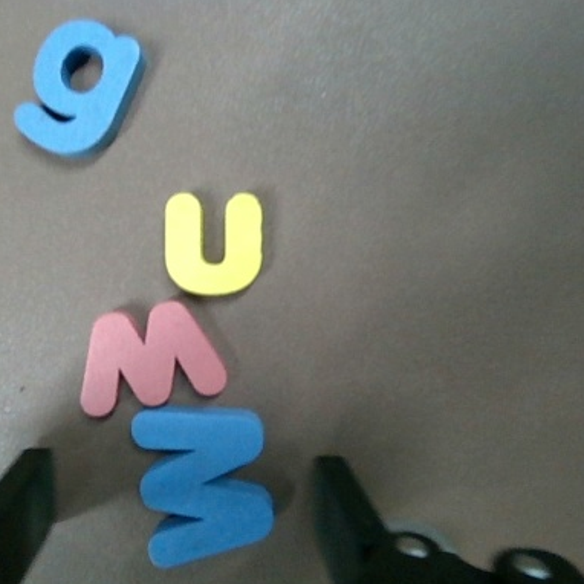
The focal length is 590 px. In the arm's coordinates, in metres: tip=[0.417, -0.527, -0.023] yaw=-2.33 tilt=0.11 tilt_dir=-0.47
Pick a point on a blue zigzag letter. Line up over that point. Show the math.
Blue zigzag letter: pixel (205, 486)
Going straight down, the gripper lands at: (184, 490)
Error right in the image ≈ 0.007 m
Error up in the image ≈ 0.008 m
Image right, in the arm's axes = (cos(yaw), sin(yaw)) = (cos(-2.33), sin(-2.33)) = (-0.688, -0.725)
Image up, in the arm's axes = (-sin(yaw), cos(yaw)) = (0.725, -0.688)
Move = error right · image right + error up · image up = 0.007 · (-0.688, -0.725) + 0.008 · (0.725, -0.688) = (0.001, -0.011) m
Target = tip + move = (0.417, -0.527) + (0.001, -0.011) = (0.418, -0.538) m
Distance to move = √(0.001² + (-0.011)²) = 0.011 m
Lined up to begin with (within 0.02 m)? 0.011 < 0.02, so yes
